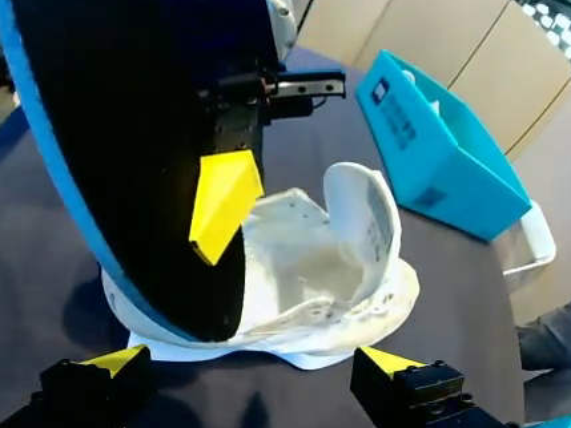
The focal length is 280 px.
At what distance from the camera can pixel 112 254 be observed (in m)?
0.056

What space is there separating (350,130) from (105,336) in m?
0.495

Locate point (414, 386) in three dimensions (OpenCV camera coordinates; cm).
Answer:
(3.7, 4.5, 6.0)

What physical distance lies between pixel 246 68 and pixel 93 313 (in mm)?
218

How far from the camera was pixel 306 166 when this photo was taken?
38.8 cm

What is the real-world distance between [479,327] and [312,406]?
1.080ft

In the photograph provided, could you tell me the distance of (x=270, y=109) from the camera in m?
0.152

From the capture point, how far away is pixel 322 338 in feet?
0.633

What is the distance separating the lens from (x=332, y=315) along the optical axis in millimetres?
157

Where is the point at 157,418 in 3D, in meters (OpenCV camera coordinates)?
(-0.096, 0.156, 0.157)

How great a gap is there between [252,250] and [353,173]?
0.310 feet

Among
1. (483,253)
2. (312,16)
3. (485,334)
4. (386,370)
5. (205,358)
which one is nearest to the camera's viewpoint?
(386,370)

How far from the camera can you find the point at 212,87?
0.442ft

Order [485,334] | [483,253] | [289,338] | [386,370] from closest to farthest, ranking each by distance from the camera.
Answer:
[386,370] < [289,338] < [485,334] < [483,253]

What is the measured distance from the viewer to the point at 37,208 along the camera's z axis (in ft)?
0.693

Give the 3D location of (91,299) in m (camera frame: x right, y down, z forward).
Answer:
(-0.166, 0.070, 0.190)

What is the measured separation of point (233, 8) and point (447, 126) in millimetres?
759

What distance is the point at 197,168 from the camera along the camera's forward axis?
3.97 inches

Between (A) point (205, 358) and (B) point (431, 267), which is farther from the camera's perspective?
(B) point (431, 267)

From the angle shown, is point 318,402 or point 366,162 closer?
point 318,402

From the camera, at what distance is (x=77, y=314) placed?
177 mm

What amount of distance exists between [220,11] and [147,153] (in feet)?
0.330
